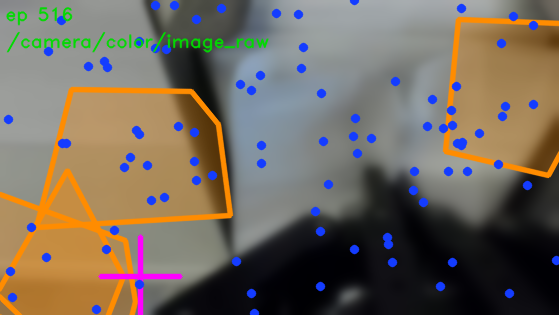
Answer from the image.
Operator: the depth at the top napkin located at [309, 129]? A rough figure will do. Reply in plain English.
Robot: Along the camera's viewing axis, the top napkin located at [309, 129] is 16 cm out.
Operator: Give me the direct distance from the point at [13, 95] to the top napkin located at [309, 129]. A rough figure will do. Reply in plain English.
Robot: The actual distance between the point at [13, 95] and the top napkin located at [309, 129] is close to 24 cm.
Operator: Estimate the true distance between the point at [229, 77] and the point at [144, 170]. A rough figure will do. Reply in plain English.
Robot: The Euclidean distance from the point at [229, 77] to the point at [144, 170] measures 19 cm.
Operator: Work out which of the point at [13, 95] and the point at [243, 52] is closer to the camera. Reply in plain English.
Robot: Of the point at [13, 95] and the point at [243, 52], nearest the camera position is the point at [243, 52].
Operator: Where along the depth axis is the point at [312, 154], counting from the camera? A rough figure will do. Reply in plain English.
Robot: Measured from the camera, the point at [312, 154] is 16 cm away.
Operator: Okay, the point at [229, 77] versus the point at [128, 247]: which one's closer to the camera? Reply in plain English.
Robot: Of the point at [229, 77] and the point at [128, 247], nearest the camera position is the point at [229, 77].
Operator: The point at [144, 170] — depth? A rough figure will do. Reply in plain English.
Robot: The distance between the lens and the point at [144, 170] is 31 cm.
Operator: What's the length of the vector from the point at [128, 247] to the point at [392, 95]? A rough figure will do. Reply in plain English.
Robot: The segment joining the point at [128, 247] and the point at [392, 95] has a length of 20 cm.
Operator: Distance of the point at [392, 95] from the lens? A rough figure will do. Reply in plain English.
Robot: The camera is separated from the point at [392, 95] by 14 cm.
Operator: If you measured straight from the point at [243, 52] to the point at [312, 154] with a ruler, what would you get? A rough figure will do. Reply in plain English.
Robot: The actual distance between the point at [243, 52] and the point at [312, 154] is close to 5 cm.
